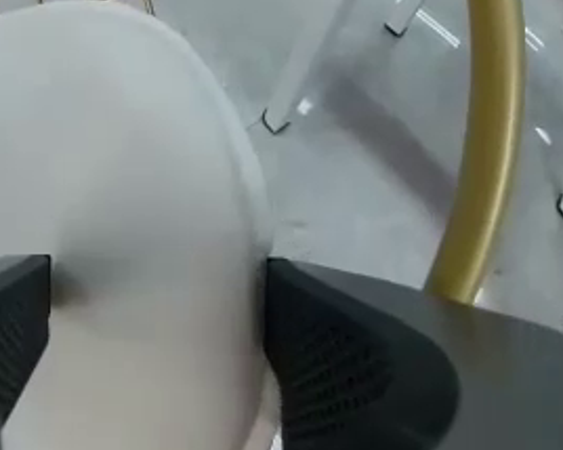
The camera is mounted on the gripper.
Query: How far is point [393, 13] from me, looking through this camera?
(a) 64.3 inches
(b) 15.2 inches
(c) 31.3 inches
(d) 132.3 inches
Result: c
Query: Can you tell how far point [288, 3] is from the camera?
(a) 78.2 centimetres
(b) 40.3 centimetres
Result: a
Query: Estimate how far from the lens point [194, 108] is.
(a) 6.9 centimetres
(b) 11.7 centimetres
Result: b
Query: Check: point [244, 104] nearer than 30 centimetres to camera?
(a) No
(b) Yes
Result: a
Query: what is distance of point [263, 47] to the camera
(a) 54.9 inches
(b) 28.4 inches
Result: b
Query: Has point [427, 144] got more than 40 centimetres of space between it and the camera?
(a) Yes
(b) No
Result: a
